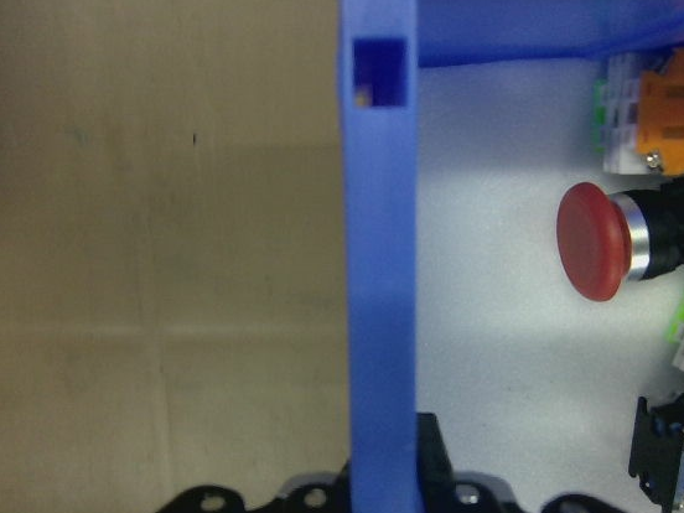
Tell me the distance from the viewpoint to pixel 462,405. Give it in mm. -> 294mm.
Camera-to-pixel 30,176 range (mm)? -> 295mm.
What is the depth value of pixel 174,25 (mm)? -> 275mm.
